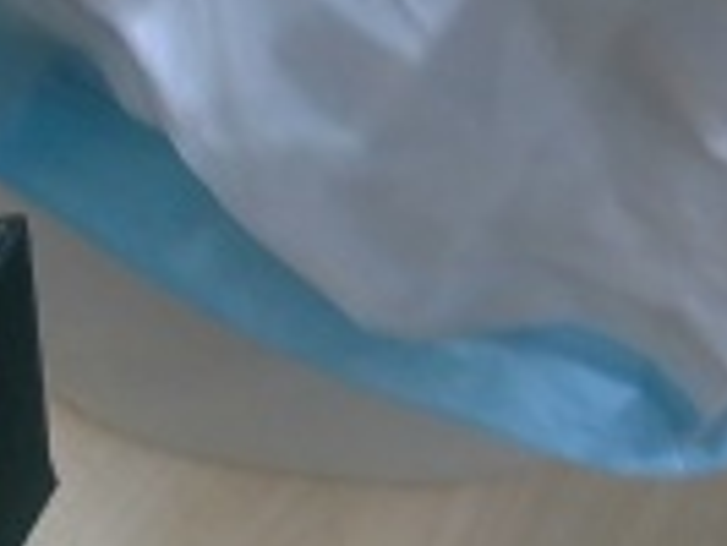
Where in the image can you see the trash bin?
(522, 101)

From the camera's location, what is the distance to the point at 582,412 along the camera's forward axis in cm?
18.8

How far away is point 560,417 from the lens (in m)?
0.187

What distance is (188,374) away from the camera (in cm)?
27.5

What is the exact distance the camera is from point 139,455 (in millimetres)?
312

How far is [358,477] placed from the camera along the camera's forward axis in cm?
31.2

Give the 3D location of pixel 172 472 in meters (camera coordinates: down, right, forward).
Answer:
(0.051, -0.049, 0.311)

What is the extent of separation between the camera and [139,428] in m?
0.306

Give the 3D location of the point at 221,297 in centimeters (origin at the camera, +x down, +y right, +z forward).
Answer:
(0.3, -2.0, 16.5)

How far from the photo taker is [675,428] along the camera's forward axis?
193 millimetres

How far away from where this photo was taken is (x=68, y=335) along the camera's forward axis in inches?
10.89
